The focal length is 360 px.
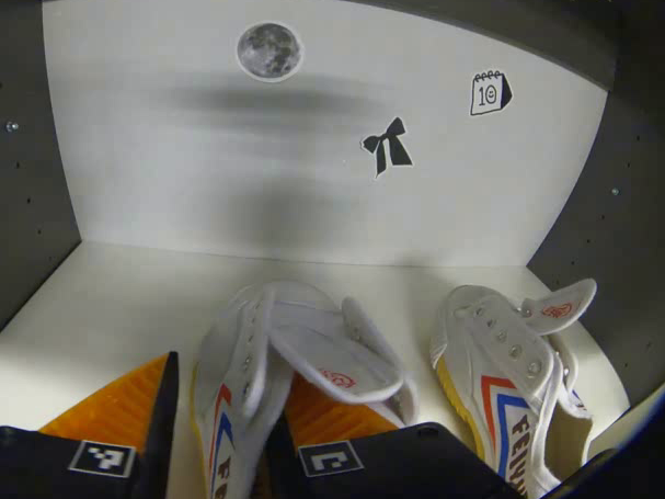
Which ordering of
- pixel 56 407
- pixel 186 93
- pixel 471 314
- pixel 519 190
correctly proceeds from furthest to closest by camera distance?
1. pixel 519 190
2. pixel 471 314
3. pixel 186 93
4. pixel 56 407

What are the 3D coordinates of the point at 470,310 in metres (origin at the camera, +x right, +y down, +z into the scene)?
(0.089, 0.044, 0.207)

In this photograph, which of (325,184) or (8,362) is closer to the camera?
(8,362)

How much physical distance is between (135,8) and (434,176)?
24.0cm

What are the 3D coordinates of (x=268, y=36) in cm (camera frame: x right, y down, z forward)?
(-2.7, -13.5, 16.1)

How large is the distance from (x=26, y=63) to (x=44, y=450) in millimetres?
234

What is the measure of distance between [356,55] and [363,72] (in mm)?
13

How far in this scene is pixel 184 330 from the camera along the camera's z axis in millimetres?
209

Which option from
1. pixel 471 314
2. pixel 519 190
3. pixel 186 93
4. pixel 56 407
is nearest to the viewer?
pixel 56 407

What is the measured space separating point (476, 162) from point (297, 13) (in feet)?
0.579

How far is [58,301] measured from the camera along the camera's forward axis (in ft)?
0.618

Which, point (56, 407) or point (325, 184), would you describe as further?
point (325, 184)

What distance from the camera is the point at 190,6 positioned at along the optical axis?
13.7 cm

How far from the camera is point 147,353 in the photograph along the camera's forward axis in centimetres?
18.1

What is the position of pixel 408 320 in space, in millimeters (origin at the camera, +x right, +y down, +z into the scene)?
(61, 63, 266)

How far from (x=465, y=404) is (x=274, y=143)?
0.702 ft

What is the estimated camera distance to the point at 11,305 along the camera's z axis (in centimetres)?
15.4

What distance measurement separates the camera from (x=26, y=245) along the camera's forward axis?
0.554 feet

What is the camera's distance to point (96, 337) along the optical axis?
178 mm

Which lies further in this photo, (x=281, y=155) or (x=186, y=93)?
(x=281, y=155)

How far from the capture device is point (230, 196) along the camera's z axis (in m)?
0.244

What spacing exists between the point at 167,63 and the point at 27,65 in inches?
3.77

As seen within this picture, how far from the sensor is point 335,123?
0.694 feet
